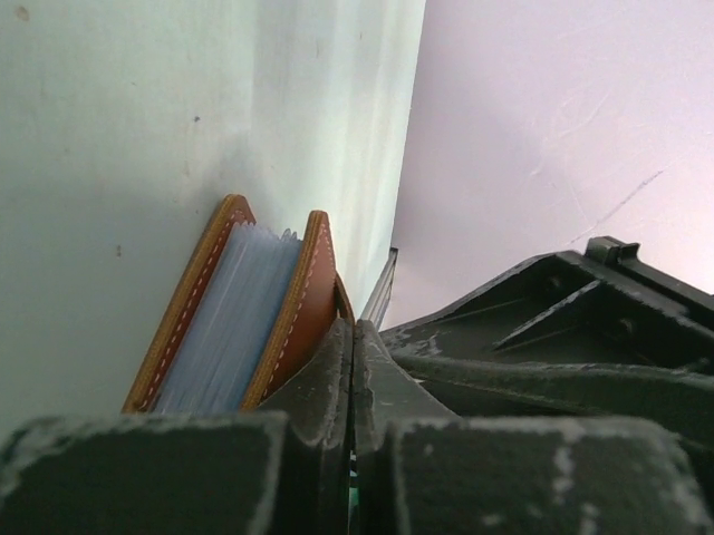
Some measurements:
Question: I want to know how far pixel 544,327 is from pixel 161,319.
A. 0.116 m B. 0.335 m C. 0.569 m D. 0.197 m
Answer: A

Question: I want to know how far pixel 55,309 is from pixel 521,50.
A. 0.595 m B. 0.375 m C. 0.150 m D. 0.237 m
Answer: A

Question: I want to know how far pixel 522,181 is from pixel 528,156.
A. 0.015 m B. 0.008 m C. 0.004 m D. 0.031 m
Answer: D

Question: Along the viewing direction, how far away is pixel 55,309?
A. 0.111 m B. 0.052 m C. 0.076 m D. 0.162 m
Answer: C

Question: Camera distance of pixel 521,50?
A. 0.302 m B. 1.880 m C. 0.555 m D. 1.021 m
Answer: C

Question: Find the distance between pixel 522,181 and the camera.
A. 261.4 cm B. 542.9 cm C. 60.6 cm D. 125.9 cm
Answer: C

